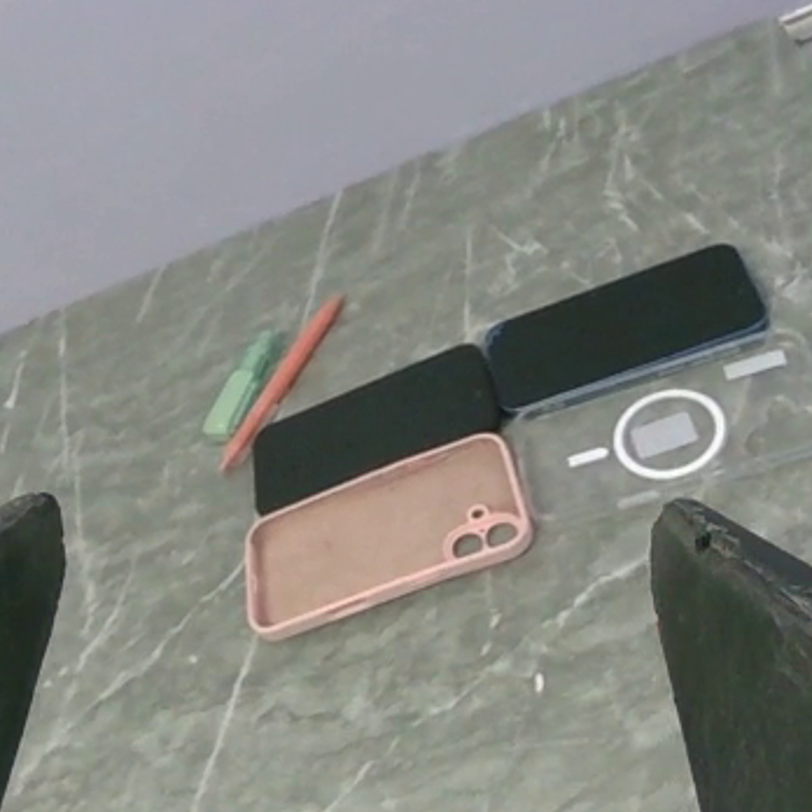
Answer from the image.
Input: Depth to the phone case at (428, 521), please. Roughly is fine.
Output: Somewhere near 52 centimeters.
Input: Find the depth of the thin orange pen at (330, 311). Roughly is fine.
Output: Approximately 66 centimeters.
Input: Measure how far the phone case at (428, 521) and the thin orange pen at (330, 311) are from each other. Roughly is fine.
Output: Around 19 centimeters, point to point.
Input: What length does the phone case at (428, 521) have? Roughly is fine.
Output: Around 15 centimeters long.
